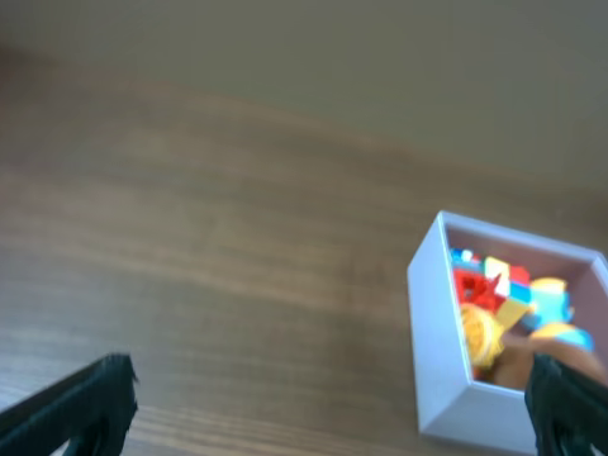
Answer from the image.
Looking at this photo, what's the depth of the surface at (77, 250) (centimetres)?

40.6 centimetres or so.

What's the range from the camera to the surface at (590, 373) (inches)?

Maybe 12.3 inches.

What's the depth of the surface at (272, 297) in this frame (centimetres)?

Somewhere near 41.1 centimetres.

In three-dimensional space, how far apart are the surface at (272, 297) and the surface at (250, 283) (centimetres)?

roughly 2.8 centimetres

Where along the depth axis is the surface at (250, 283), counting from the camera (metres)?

0.418 metres from the camera.

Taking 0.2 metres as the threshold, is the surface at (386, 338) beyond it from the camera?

Yes

